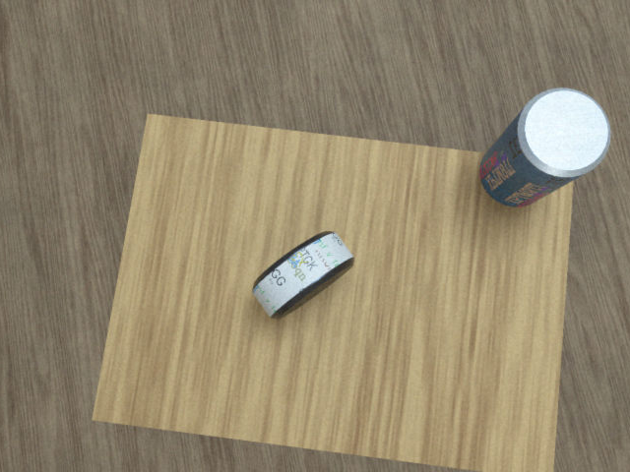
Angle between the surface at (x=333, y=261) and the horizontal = 39 degrees
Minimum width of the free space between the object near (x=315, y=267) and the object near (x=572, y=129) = 13.8 cm
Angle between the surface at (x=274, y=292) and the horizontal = 36 degrees
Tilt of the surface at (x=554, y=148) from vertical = 90 degrees
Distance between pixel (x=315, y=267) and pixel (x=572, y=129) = 21.0 cm
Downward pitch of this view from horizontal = 81 degrees
